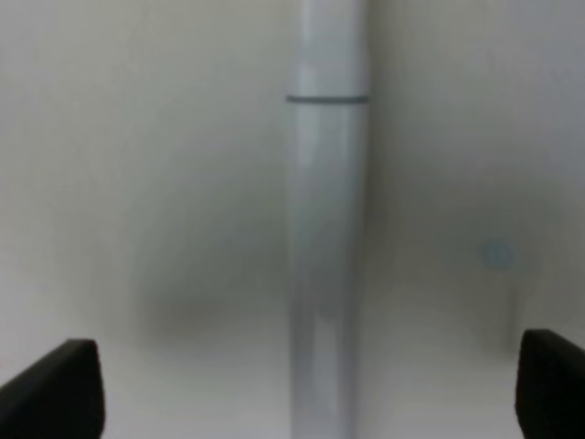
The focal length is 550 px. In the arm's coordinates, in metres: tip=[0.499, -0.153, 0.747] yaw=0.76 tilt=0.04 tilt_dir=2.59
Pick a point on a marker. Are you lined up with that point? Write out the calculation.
Marker: pixel (326, 230)
Going straight down, the gripper lands at: (312, 351)
Error right in the image ~ 0.003 m
Error up in the image ~ 0.029 m
Image right, in the arm's axes = (cos(yaw), sin(yaw)) = (cos(0.76), sin(0.76)) = (0.725, 0.689)
Image up, in the arm's axes = (-sin(yaw), cos(yaw)) = (-0.689, 0.725)
Move = error right * image right + error up * image up = 0.003 * (0.725, 0.689) + 0.029 * (-0.689, 0.725) = (-0.018, 0.023) m
New position = tip + move = (0.499, -0.153) + (-0.018, 0.023) = (0.481, -0.130) m
Length of the move = sqrt((-0.018)**2 + 0.023**2) = 0.029 m
Lined up (within 0.02 m)? 0.029 >= 0.02, so no
